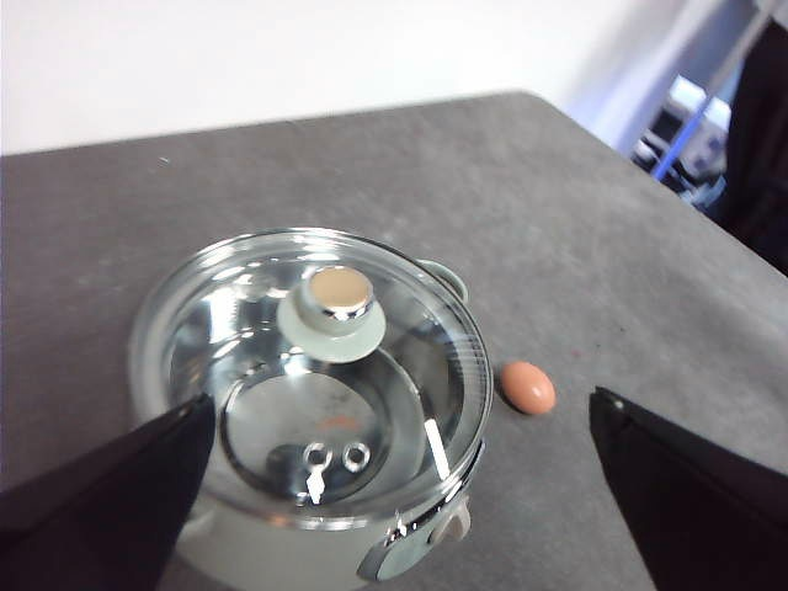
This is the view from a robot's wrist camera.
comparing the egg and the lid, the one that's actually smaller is the egg.
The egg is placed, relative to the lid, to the right in this shot.
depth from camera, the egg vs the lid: farther
